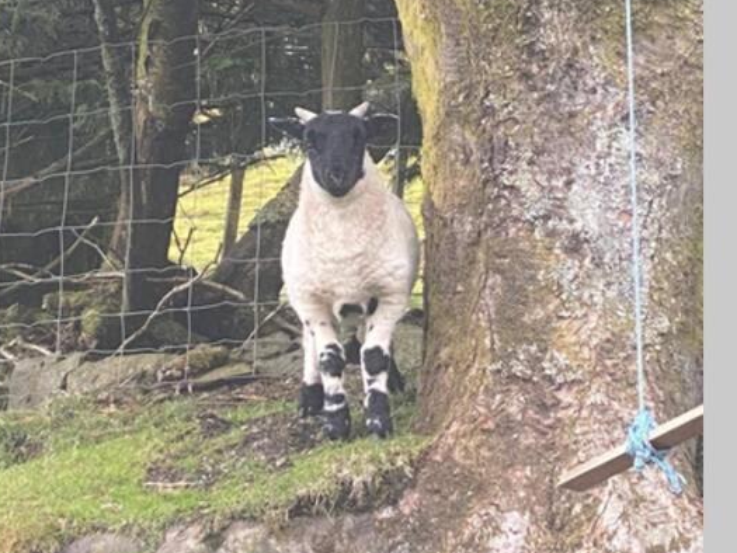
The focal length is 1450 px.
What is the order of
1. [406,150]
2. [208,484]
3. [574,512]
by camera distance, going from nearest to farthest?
[574,512]
[208,484]
[406,150]

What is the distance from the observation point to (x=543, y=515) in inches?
198

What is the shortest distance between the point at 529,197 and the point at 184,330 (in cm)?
320

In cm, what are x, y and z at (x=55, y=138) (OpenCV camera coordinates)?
(-180, -79, 828)

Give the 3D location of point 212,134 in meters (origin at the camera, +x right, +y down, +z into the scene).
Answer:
(-0.87, -0.79, 8.04)

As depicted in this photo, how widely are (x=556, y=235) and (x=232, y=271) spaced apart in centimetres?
317

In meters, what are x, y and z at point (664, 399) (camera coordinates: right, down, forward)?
(1.05, 0.44, 5.16)

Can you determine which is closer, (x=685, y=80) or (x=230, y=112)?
(x=685, y=80)

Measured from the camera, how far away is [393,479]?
5.32 metres

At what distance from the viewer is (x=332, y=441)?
585cm

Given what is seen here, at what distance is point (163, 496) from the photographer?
584 cm

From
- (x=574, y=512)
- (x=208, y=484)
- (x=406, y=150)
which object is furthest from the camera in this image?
(x=406, y=150)

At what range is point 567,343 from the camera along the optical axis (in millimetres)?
5151

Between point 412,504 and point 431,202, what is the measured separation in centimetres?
120

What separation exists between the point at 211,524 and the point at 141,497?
513 millimetres

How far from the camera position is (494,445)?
5.18 meters

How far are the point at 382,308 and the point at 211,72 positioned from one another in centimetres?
265

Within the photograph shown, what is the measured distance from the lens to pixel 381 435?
5.68 m

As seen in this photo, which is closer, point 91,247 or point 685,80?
point 685,80

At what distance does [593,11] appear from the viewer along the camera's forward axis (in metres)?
5.29

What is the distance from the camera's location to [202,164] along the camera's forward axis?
8013 millimetres

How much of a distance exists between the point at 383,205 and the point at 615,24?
1152mm

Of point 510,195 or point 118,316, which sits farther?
point 118,316
